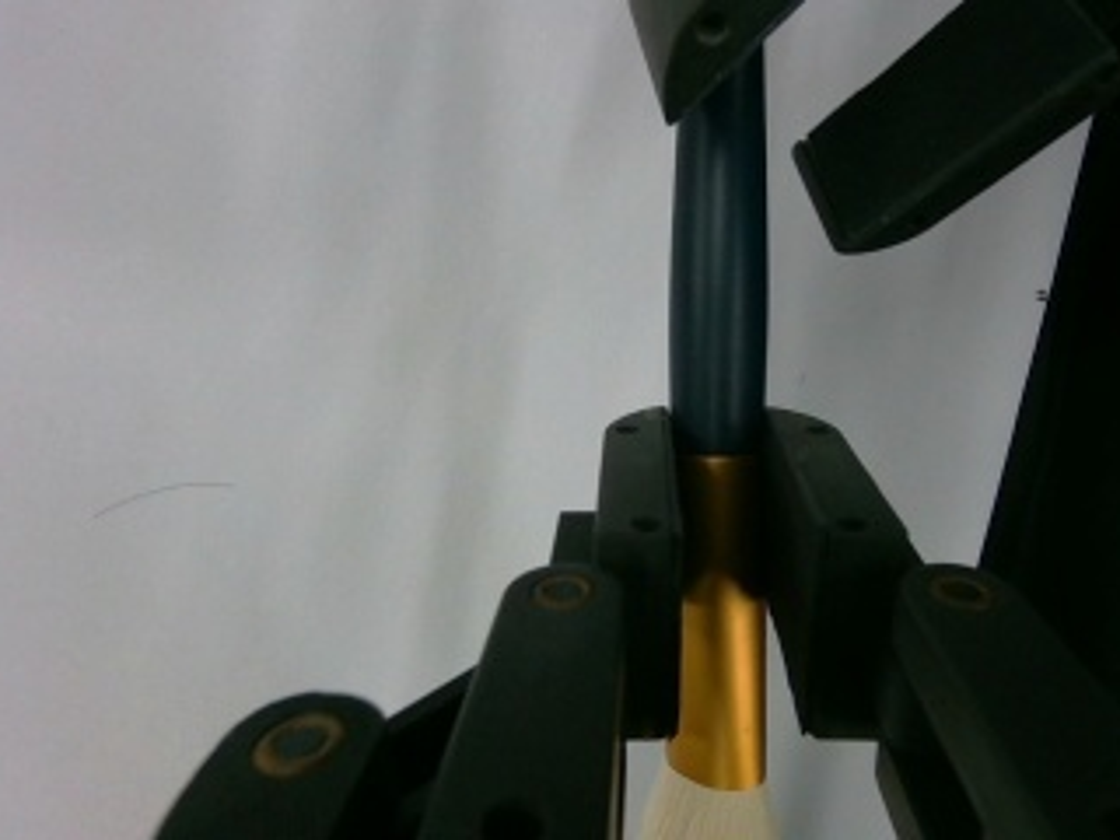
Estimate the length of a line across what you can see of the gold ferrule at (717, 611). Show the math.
Physical span ≈ 4.0 cm
Opposite edges: (717, 456), (717, 789)
Apparent span = 789 − 456 = 333 px
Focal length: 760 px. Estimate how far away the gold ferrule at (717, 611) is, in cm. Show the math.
Depth = focal length × physical span ÷ apparent span = 760 × 4.0 ÷ 333 = 9.1 cm
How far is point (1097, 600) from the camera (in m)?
0.20
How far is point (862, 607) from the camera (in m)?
0.07
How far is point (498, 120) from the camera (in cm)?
17.5
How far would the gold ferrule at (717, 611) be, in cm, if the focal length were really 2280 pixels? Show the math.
Depth = focal length × physical span ÷ apparent span = 2280 × 4.0 ÷ 333 = 27.4 cm
